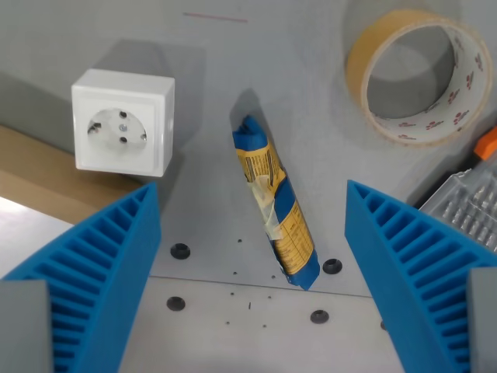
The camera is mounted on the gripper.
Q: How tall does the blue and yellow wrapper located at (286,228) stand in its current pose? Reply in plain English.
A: It stands 36 millimetres high.
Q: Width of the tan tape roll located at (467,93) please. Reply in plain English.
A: Around 97 millimetres, I'd say.
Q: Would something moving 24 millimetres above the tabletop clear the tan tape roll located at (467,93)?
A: Nope
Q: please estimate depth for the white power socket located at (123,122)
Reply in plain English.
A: Its depth is about 334 millimetres.
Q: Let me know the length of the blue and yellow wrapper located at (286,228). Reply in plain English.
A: 154 millimetres end to end.
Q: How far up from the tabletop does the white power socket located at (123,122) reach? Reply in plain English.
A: I'd say 47 millimetres.
